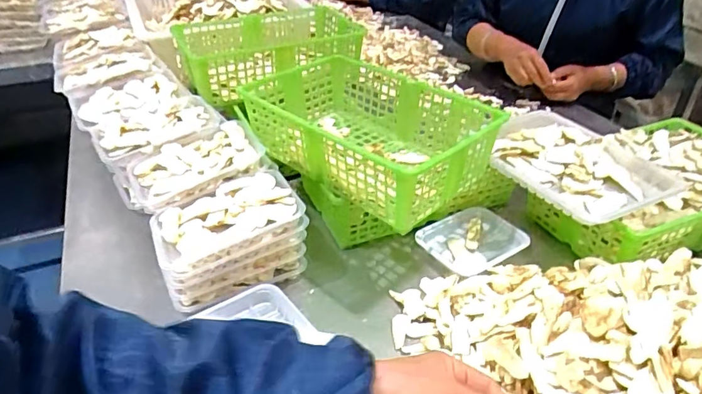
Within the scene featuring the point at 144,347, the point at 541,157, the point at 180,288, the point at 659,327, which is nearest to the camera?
the point at 144,347

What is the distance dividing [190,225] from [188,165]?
10.5 centimetres

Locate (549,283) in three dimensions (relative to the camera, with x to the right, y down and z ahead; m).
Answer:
(0.234, 0.102, 0.586)

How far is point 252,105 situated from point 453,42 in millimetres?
764

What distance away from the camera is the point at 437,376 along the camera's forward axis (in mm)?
351

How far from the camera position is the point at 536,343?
1.706 ft

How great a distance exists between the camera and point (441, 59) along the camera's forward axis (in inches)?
50.34

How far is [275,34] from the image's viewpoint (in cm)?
113.9

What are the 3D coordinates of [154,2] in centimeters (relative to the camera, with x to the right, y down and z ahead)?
(-59.4, -58.6, 149.7)

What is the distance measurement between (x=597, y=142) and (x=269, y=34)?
30.29 inches

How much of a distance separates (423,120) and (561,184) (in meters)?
0.220

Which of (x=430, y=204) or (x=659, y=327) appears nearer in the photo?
(x=659, y=327)

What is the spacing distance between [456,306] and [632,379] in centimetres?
19.7

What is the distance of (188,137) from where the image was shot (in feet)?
2.492

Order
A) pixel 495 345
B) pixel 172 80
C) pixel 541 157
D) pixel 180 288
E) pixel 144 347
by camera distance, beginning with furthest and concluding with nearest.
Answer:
pixel 172 80, pixel 541 157, pixel 180 288, pixel 495 345, pixel 144 347

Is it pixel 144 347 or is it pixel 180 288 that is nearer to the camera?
pixel 144 347

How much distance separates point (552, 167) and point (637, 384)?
30.8 centimetres

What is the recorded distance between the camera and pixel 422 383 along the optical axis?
34.2 centimetres

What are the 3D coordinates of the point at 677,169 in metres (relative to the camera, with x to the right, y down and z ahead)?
(0.460, -0.039, 0.699)

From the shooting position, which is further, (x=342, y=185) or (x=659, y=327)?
(x=342, y=185)

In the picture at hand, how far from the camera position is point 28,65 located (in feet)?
4.632

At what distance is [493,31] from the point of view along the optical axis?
112.1 centimetres

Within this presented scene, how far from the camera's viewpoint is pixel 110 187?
87.5 centimetres
